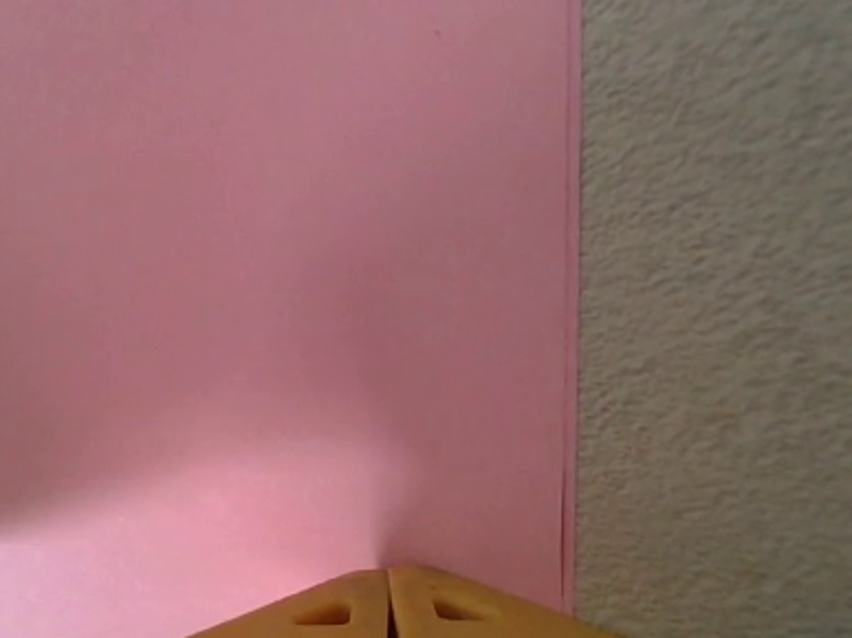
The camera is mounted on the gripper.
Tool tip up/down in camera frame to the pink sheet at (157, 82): up
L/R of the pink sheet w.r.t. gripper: left
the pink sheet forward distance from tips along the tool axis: 1.5 centimeters
